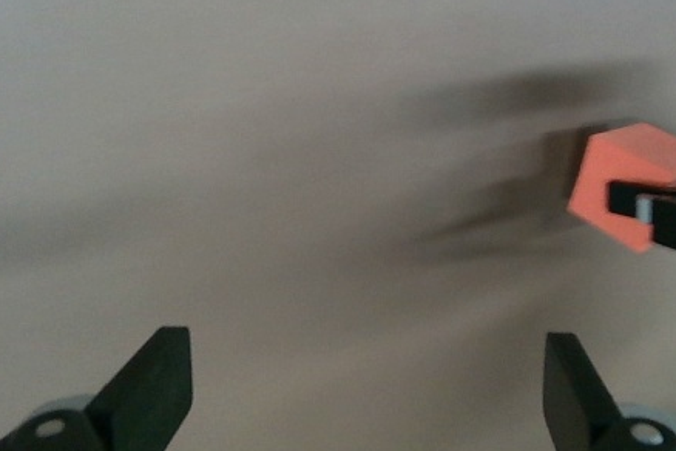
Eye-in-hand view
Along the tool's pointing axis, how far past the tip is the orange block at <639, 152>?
0.215 meters
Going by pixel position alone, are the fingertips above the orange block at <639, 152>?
no
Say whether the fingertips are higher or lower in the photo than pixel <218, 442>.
higher
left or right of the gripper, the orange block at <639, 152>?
right
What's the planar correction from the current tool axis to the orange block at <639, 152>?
0.157 meters right, 0.036 meters up
